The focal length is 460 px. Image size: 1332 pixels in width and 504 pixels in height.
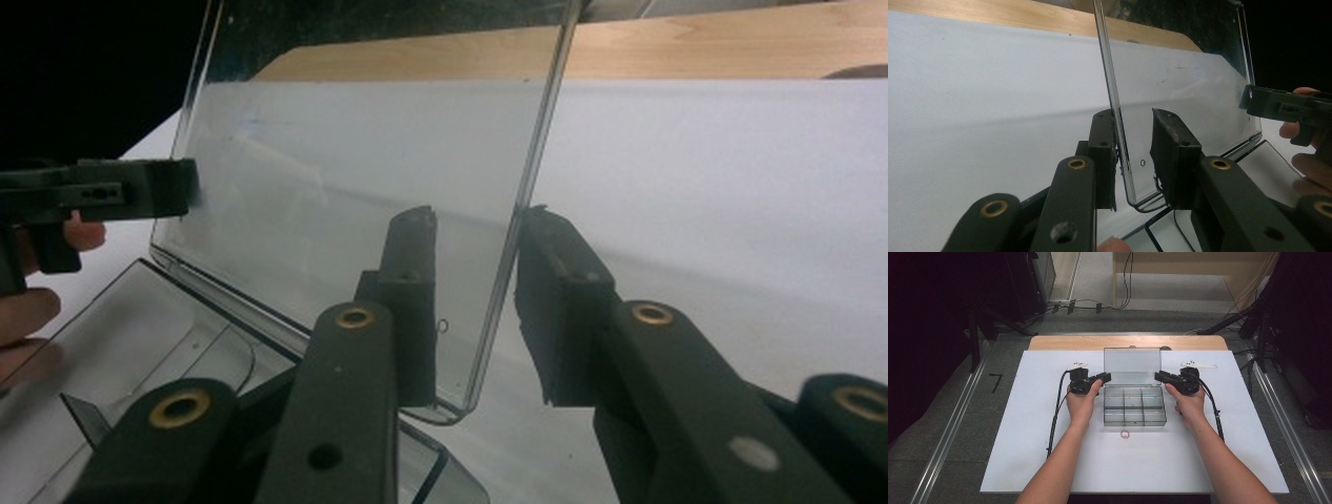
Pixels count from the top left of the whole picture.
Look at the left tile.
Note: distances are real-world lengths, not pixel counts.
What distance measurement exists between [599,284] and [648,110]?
0.553 feet

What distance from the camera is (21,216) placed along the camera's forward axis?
178mm

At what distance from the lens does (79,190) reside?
0.18m

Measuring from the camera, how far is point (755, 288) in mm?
139

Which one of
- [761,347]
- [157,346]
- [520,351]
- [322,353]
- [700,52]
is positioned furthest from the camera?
[700,52]

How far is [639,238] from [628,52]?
6.92 inches

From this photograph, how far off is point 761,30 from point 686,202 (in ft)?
0.52

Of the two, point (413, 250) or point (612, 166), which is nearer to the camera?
point (413, 250)

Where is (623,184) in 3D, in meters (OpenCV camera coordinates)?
(0.074, -0.028, 0.187)

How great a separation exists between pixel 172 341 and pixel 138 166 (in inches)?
3.48

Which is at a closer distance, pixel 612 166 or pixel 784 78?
pixel 612 166

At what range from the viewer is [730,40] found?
255 millimetres

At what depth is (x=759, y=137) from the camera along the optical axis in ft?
0.58

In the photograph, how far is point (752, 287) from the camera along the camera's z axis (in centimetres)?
14.0

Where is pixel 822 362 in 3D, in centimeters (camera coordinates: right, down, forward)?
(10.1, 2.9, 12.0)

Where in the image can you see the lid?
(358, 177)

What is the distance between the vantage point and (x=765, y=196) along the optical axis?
0.16 metres

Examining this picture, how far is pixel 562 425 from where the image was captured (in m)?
0.13
